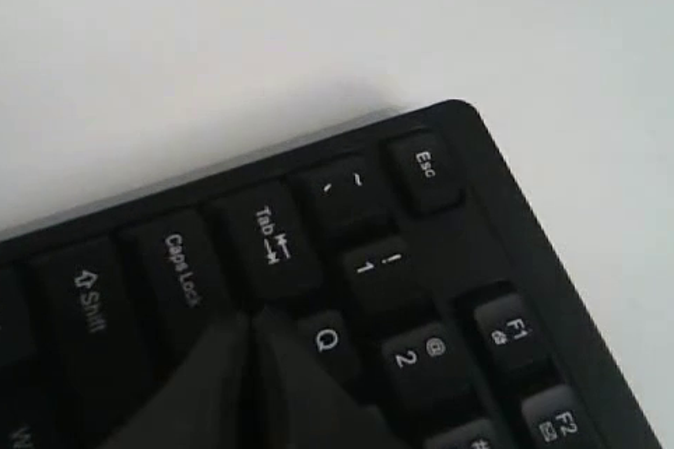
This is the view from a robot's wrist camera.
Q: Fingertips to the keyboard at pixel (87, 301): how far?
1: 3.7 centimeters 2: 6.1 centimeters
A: 1
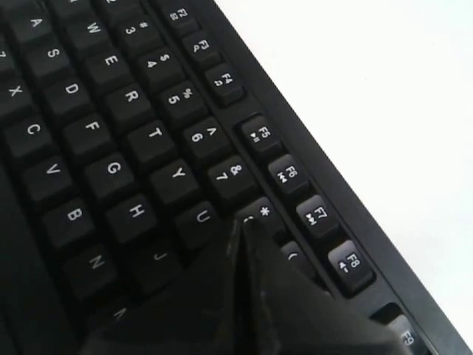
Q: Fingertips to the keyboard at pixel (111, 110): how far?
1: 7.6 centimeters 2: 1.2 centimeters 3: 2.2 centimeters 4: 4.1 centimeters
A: 1
